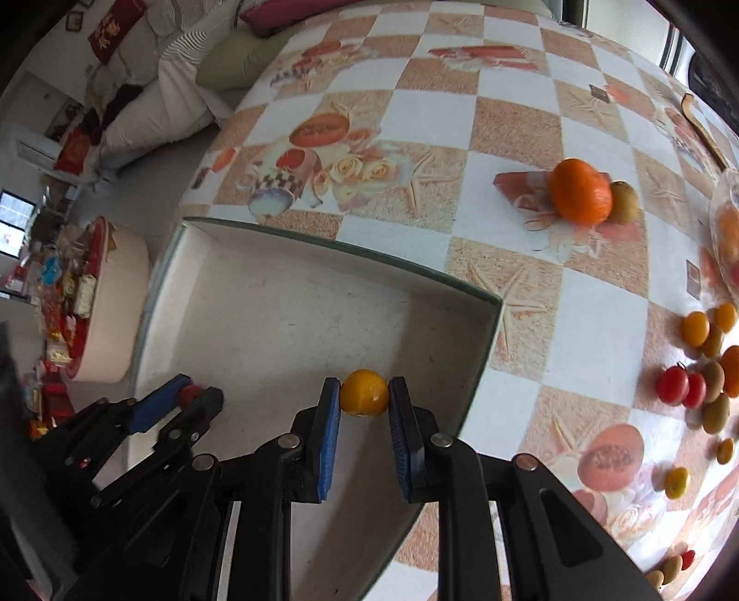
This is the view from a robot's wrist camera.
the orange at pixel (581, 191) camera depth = 4 inches
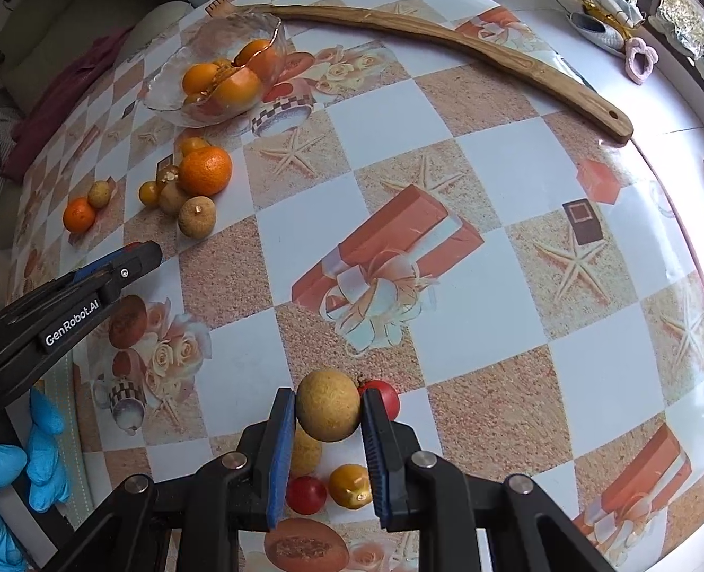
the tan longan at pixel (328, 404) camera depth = 4 inches
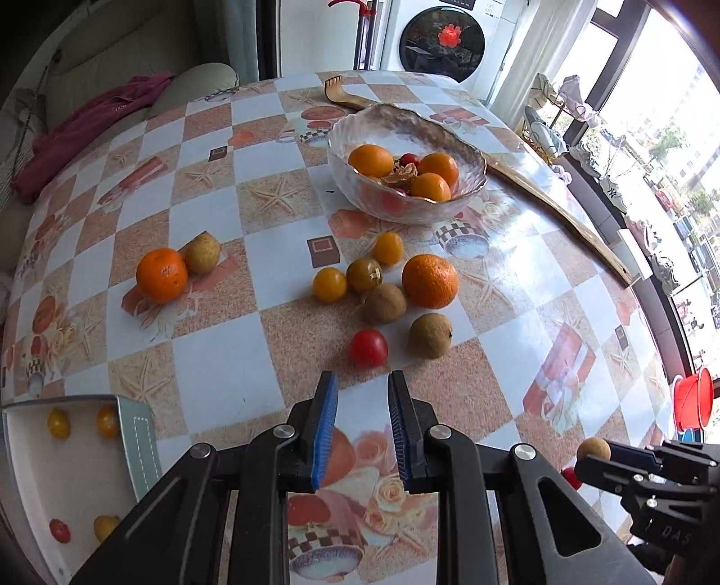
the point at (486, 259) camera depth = 8 inches
